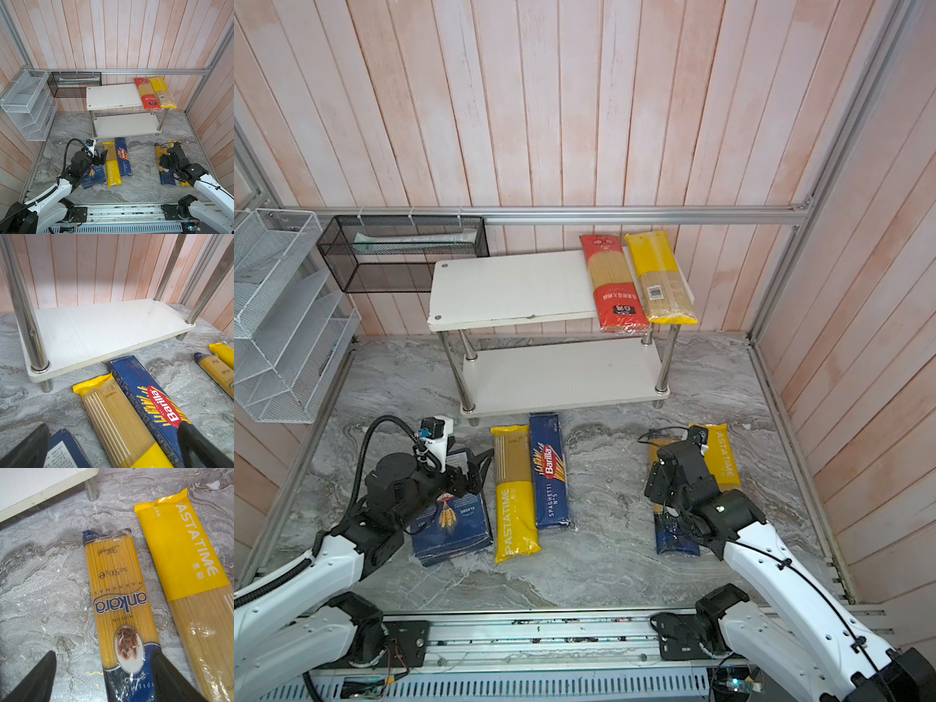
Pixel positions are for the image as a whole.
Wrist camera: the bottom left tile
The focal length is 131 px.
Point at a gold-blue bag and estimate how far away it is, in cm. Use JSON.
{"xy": [118, 600], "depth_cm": 19.1}
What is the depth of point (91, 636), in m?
0.210
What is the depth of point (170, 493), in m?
0.243
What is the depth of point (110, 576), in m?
0.202
